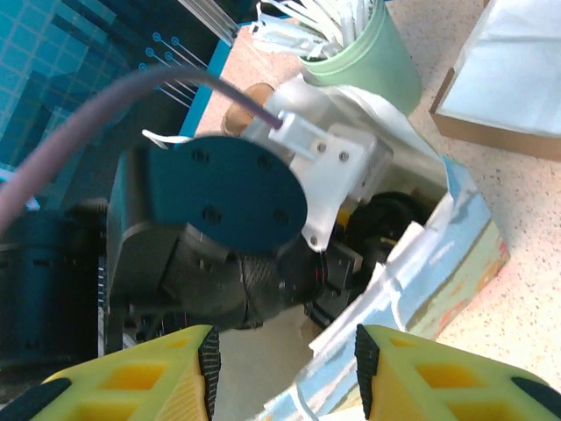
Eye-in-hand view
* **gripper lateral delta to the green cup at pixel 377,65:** Right 4.1 in.
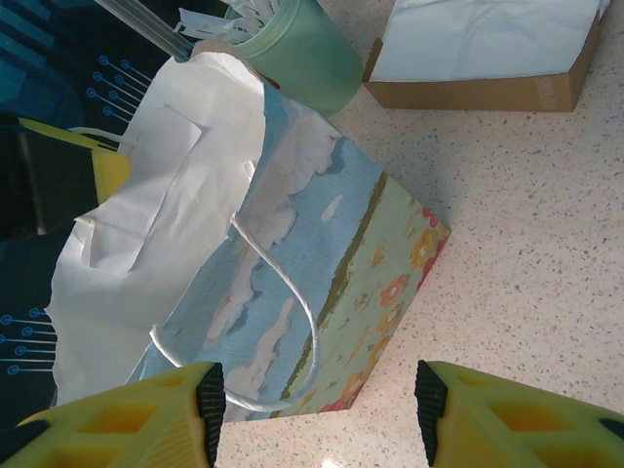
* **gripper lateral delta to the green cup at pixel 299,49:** Left 0.7 in.
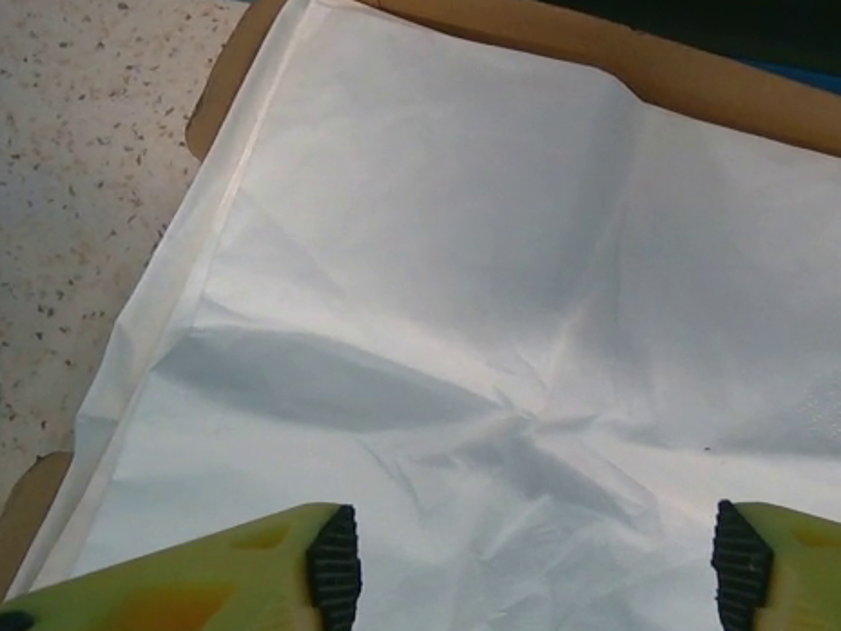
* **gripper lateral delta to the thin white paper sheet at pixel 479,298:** Left 0.5 in.
